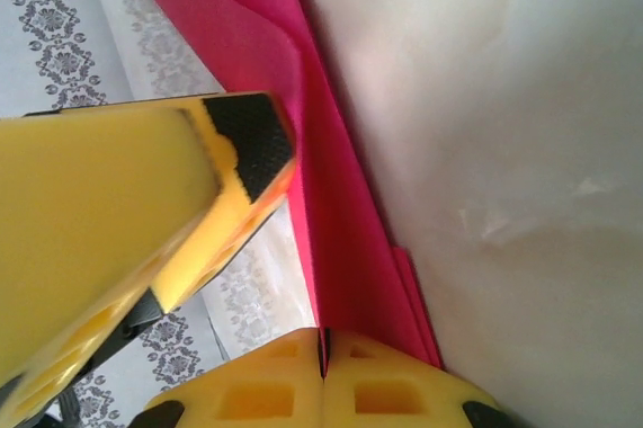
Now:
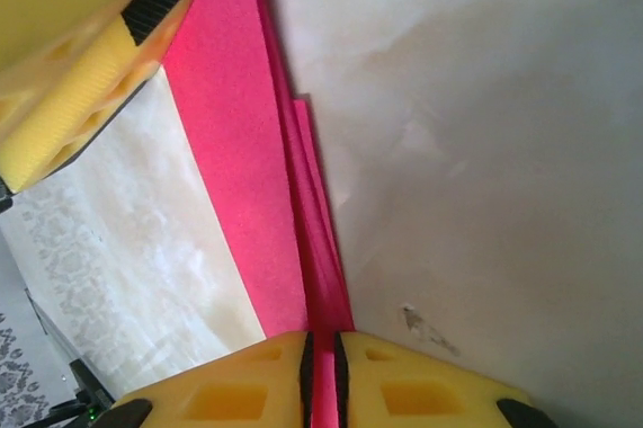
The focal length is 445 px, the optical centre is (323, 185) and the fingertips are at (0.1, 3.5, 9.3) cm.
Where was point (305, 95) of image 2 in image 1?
[404, 247]
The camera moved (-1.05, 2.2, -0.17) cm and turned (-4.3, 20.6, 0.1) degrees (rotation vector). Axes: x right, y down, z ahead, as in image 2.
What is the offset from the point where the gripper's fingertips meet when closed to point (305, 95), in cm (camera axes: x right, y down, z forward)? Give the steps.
Same point in image 1: (404, 247)
Lens distortion: small
Corrected for the turn = (404, 247) rotated by (4.3, -20.6, -0.1) degrees = (242, 213)
Disparity in y = 213 - 95 = 118 px
Pixels from centre = 213 - 185 = 28 px
Depth = (focal length × move down - pixels from centre × move ahead) / disparity = (445 × 2.2 - 28 × (-0.17)) / 118 = (979 - (-4.76)) / 118 = 983.76 / 118 = 8.3 cm
Right of the camera = (x - centre x) × depth / focal length = (305 - 323) × 8.3 / 445 = -0.3 cm
Down from the camera = (y - centre y) × depth / focal length = (95 - 185) × 8.3 / 445 = -1.7 cm
Offset = (right, down, depth) - fingertips = (-0.3, -1.7, 8.3) - (0.1, 3.5, 9.3) = (-0.4, -5.2, -1.0) cm
Between the fingers? no
